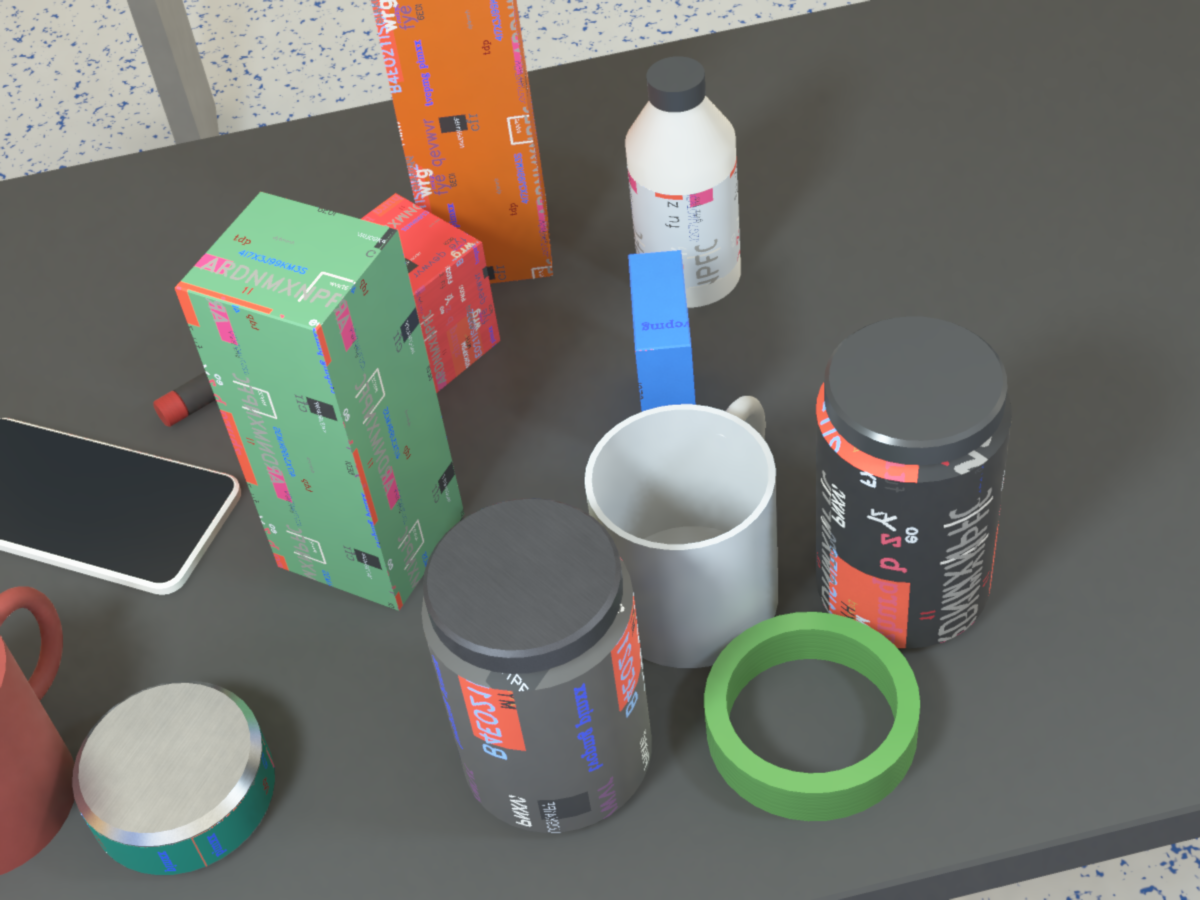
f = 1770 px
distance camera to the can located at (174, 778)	78 cm
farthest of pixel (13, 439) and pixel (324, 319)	pixel (13, 439)
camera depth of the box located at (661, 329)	86 cm
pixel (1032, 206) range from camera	102 cm
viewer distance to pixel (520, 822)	77 cm
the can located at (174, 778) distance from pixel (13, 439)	27 cm
